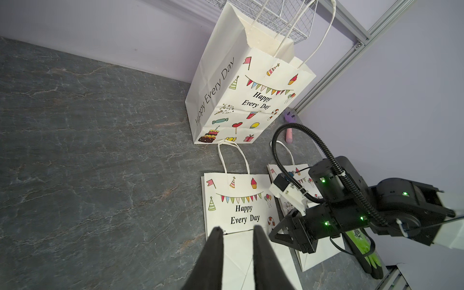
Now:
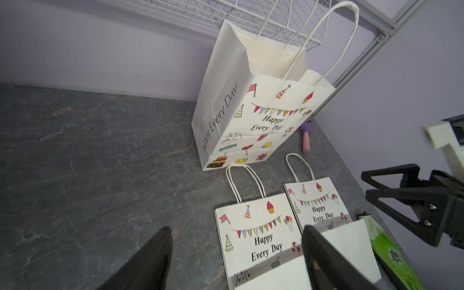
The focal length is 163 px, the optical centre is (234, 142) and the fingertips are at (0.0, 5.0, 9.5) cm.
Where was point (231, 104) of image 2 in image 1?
[228, 76]
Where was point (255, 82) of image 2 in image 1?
[250, 55]
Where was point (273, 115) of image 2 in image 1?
[262, 92]
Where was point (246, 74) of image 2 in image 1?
[244, 47]
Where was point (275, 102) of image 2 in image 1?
[265, 79]
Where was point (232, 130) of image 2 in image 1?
[226, 101]
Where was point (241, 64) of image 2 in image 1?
[239, 40]
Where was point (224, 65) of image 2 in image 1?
[223, 41]
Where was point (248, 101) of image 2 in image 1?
[243, 73]
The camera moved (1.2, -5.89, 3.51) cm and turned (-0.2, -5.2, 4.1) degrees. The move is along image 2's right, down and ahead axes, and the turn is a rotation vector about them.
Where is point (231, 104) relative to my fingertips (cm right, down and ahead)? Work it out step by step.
Match in image 1: (228, 76)
Lens distortion: small, but non-square pixels can throw off triangulation
Depth ≈ 26.6 cm
Right of the camera ≈ -0.3 cm
Down from the camera ≈ -5.9 cm
Offset = (right, down, depth) − fingertips = (-0.3, -5.9, 26.6) − (0.0, 5.0, 9.5) = (-0.3, -10.9, 17.1) cm
Is that point where the fingertips would close? no
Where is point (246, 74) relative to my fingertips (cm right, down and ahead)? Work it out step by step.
Match in image 1: (244, 47)
Lens distortion: small, but non-square pixels can throw off triangulation
Depth ≈ 23.0 cm
Right of the camera ≈ 1.8 cm
Down from the camera ≈ -9.0 cm
Offset = (right, down, depth) − fingertips = (1.8, -9.0, 23.0) − (0.0, 5.0, 9.5) = (1.8, -14.0, 13.5) cm
Is that point where the fingertips would close? no
